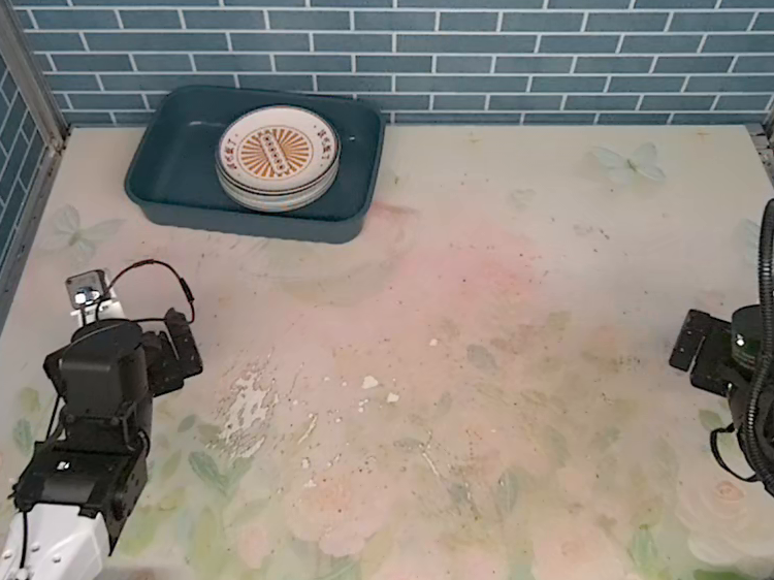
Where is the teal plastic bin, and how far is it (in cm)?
(175, 189), 116.3 cm
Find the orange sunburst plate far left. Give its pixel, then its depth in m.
(273, 158), 1.130 m
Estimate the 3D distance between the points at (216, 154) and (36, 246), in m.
0.29
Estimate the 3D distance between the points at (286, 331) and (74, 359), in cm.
42.0
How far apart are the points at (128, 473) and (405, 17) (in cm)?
74.5
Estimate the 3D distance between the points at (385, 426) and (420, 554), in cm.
15.1
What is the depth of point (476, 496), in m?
0.87
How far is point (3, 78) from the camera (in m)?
1.15
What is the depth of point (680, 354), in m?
0.77
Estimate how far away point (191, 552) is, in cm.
82.9
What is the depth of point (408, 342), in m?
1.00
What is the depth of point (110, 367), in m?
0.61
